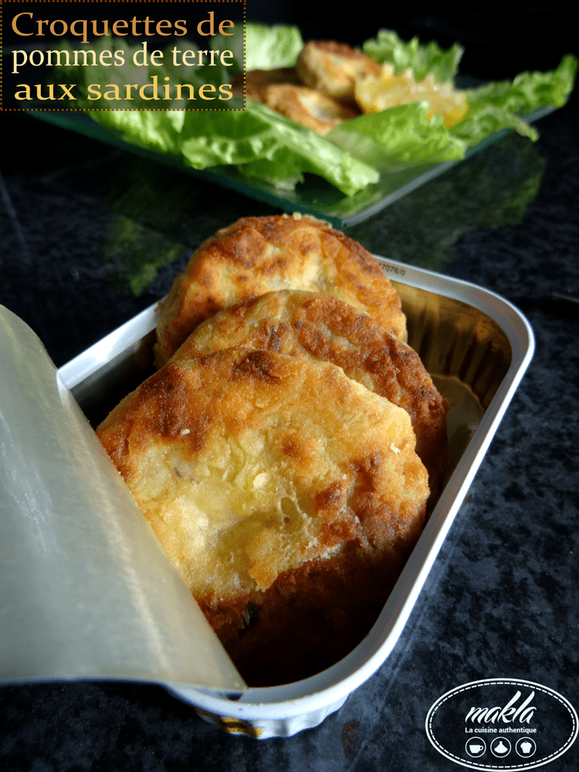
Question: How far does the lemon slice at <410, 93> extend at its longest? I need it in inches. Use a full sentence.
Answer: The physical length of the lemon slice at <410, 93> comes to roughly 2.0 inches.

